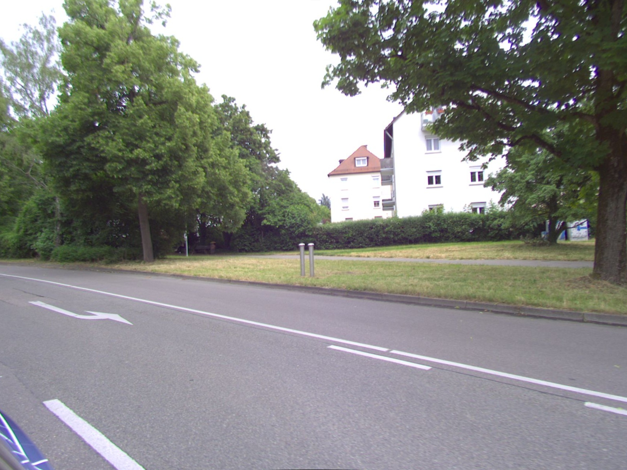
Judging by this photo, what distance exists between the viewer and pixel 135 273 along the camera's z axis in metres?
18.1

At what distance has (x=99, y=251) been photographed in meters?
22.1

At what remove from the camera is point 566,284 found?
8584 mm

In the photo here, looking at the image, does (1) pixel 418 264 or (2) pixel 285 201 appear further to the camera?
(2) pixel 285 201

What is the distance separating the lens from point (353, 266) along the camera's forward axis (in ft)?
57.9

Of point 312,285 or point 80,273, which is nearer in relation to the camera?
point 312,285

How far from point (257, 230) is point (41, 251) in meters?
15.0

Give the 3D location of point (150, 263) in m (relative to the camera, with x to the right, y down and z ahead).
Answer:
(-8.49, 1.42, 20.50)

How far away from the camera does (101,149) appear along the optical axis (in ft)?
54.1

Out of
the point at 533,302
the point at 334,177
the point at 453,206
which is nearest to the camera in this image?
the point at 533,302

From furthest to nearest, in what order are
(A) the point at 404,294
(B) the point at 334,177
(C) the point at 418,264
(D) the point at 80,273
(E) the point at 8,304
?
(B) the point at 334,177
(D) the point at 80,273
(C) the point at 418,264
(E) the point at 8,304
(A) the point at 404,294

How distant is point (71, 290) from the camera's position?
13022 mm

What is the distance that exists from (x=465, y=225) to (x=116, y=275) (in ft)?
74.0

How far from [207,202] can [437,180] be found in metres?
22.5

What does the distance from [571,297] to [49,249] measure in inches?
1130

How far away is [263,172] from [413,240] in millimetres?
16290

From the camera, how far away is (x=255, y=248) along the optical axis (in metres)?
32.5

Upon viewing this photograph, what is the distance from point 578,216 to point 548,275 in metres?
12.4

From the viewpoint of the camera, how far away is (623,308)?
6600mm

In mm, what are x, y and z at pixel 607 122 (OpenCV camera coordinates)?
(6152, -2278, 8085)

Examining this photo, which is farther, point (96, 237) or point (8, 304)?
point (96, 237)

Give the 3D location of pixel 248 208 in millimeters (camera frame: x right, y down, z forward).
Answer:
(-4939, -1941, 29874)

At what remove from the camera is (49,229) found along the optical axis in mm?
26593
